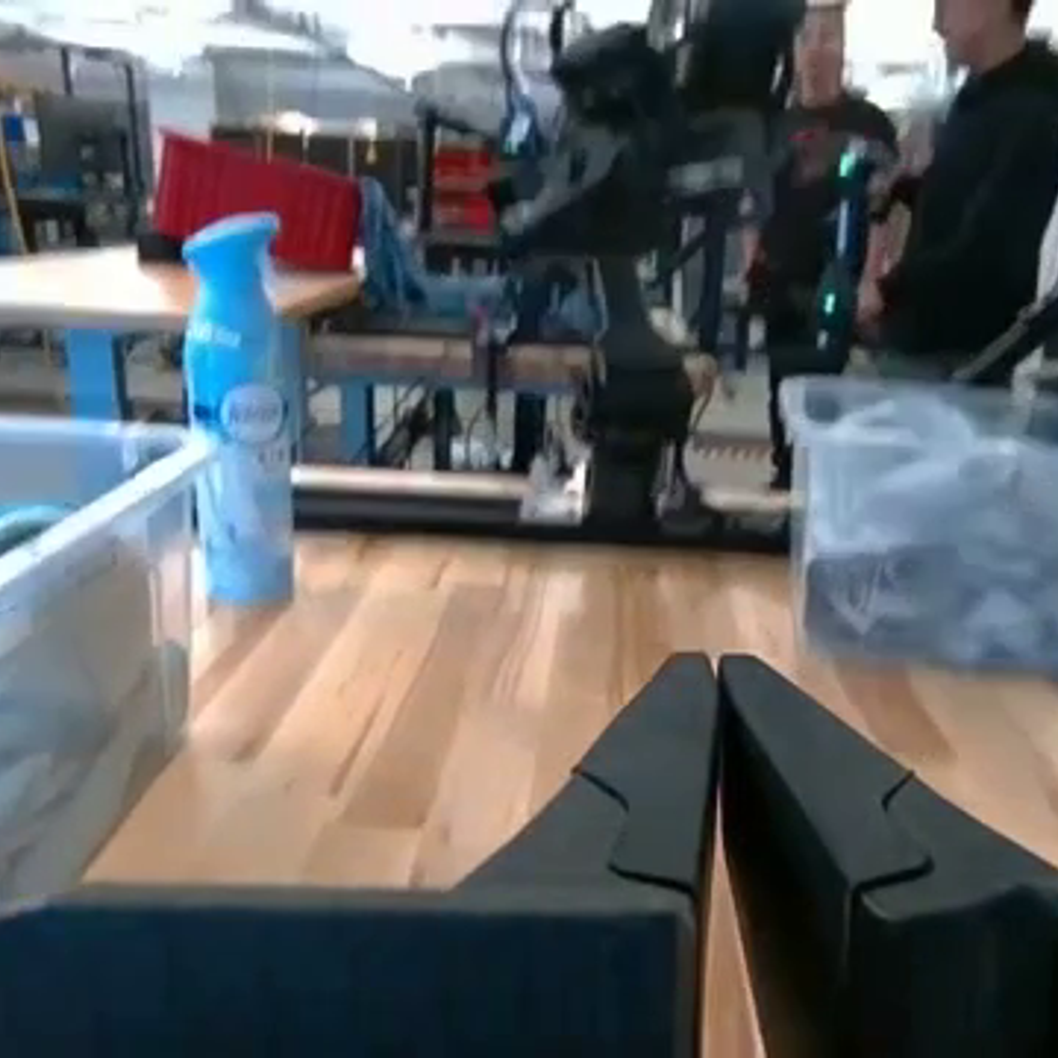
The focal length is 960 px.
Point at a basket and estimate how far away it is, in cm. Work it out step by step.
Position in the image: (221, 180)
Edges: (160, 183), (358, 229)
Size in pixels = √((358 − 160)² + (229 − 183)²) = 203 px
Actual size ≈ 42.4 cm
Depth = focal length × actual size / size in pixels = 960 × 42.4 / 203 = 200.5 cm
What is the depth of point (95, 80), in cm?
429.1
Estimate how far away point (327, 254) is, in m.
2.15
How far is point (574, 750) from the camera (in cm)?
49.0
